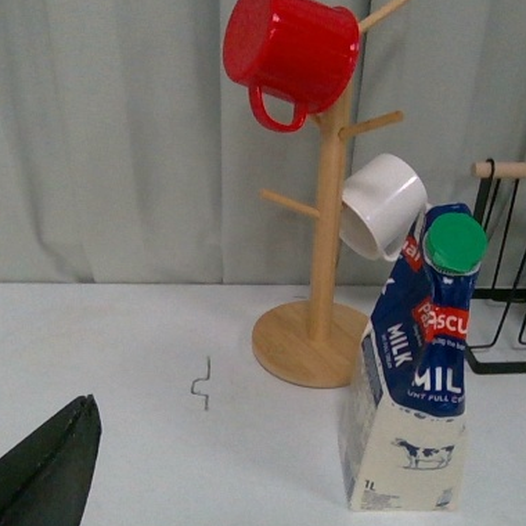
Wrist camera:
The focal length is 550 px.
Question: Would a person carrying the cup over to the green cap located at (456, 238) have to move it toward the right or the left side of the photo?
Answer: Right.

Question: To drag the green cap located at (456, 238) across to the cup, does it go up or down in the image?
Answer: Up.

